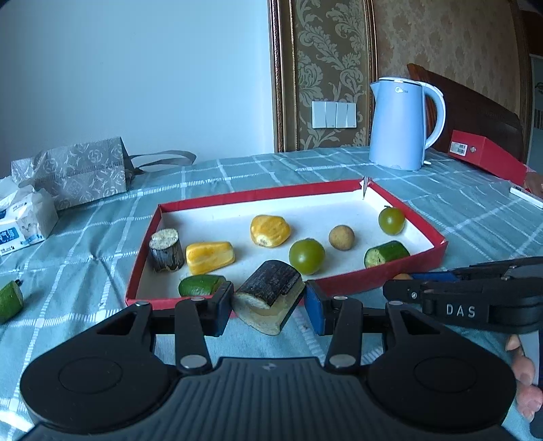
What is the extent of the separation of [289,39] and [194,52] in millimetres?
283

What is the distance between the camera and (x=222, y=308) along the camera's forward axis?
109mm

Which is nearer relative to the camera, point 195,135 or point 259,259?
point 259,259

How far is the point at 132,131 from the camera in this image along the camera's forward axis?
639mm

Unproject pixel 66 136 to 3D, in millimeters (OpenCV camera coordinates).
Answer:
(-628, -279, 562)

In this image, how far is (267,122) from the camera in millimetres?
738

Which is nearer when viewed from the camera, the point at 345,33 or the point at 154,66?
the point at 154,66

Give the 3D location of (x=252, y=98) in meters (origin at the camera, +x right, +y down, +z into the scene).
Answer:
(-0.050, -0.388, 0.706)

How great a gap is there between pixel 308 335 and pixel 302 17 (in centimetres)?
83.8

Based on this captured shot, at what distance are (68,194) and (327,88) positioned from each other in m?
0.783

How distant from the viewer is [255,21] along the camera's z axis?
59.0 cm

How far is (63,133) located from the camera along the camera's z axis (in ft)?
1.823

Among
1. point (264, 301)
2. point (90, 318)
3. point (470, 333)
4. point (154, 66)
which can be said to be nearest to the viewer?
point (264, 301)

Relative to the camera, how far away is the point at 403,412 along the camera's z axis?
0.126 feet

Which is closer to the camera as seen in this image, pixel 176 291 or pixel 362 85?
pixel 176 291

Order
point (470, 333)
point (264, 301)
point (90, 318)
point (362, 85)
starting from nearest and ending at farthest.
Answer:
point (264, 301) < point (470, 333) < point (90, 318) < point (362, 85)

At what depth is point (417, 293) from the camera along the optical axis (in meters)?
0.164

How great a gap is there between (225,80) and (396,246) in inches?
26.64

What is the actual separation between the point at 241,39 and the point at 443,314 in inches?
31.73

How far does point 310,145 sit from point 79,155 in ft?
2.187

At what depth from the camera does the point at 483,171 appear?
603 mm

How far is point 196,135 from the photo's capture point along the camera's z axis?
70.9 centimetres

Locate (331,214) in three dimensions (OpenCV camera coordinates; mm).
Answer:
(88, -17, 349)
